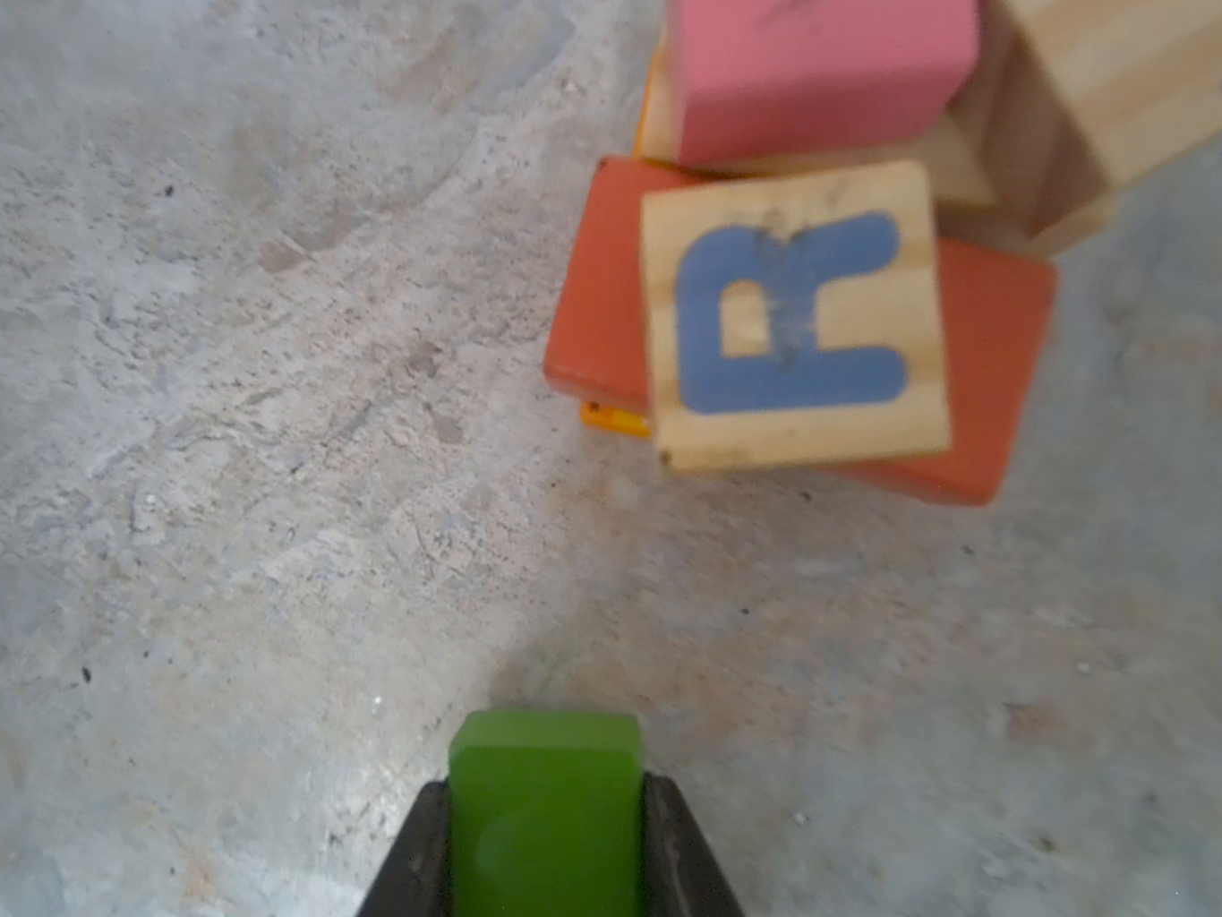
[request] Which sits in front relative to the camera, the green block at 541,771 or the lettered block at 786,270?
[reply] the lettered block
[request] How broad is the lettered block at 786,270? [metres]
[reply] 0.030 m
